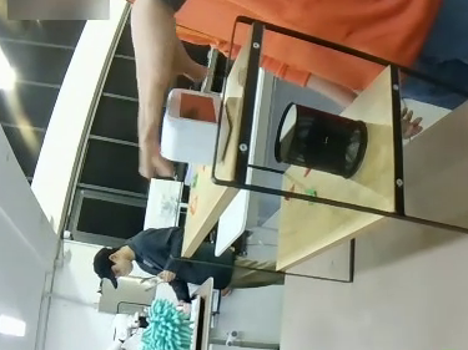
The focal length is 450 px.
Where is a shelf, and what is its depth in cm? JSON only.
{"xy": [316, 223], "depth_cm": 68.4}
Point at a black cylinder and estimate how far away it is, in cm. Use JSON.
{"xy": [321, 138], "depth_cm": 56.2}
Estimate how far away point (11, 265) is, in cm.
364.5
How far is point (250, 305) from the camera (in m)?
3.53
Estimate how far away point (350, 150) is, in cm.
57.1
